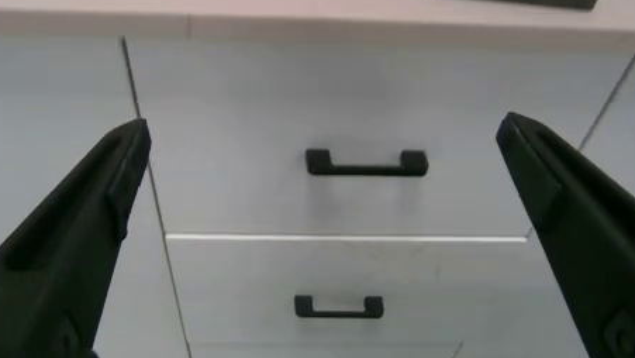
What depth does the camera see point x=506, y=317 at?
59 centimeters
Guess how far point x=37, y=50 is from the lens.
29 centimeters
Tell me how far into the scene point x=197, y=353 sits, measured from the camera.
60 centimeters
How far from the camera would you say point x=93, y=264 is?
9 centimeters
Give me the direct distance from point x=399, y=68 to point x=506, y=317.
41 centimeters
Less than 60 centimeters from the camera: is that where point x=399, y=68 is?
Yes
